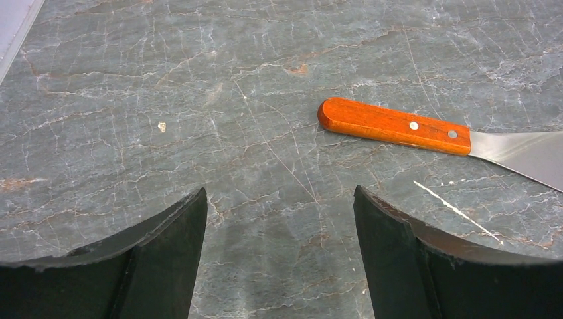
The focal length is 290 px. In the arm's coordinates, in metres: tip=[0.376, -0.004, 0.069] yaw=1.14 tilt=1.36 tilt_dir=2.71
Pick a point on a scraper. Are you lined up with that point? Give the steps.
Scraper: pixel (526, 153)
Spot straight below the gripper: (284, 224)
Gap right in the image ≈ 0.188 m
Gap up in the image ≈ 0.053 m
Image right, in the arm's axes = (cos(yaw), sin(yaw)) = (cos(1.14), sin(1.14)) = (0.418, 0.909)
Image up, in the arm's axes = (-sin(yaw), cos(yaw)) = (-0.909, 0.418)
Move = gap right × image right + gap up × image up = 0.188 × (0.418, 0.909) + 0.053 × (-0.909, 0.418) = (0.030, 0.193) m
Target = tip + move = (0.376, -0.004) + (0.030, 0.193) = (0.406, 0.189) m
Length of the move = √(0.030² + 0.193²) = 0.195 m
Lined up (within 0.02 m)? 0.195 ≥ 0.02, so no
